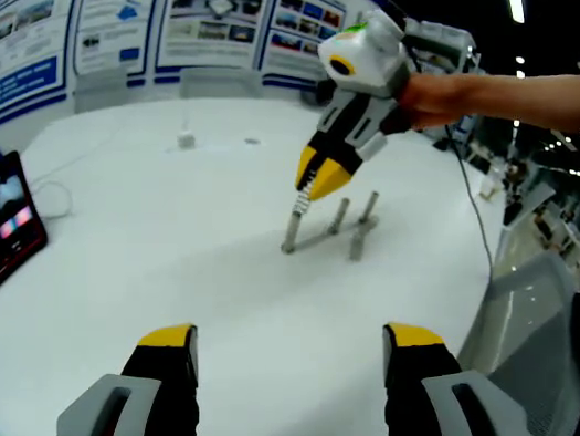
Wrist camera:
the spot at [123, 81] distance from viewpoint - 121 centimetres
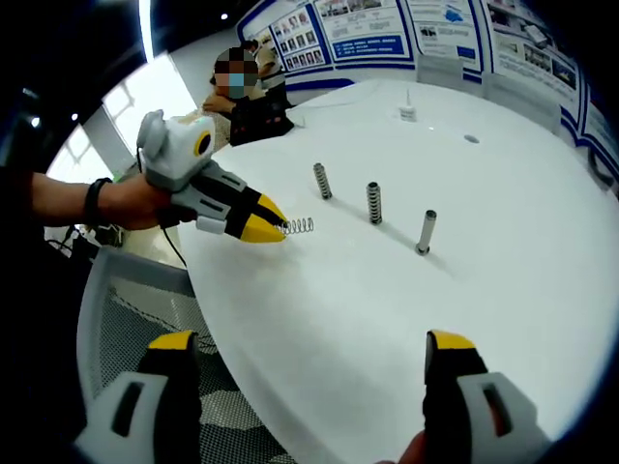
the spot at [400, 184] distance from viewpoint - 28 centimetres
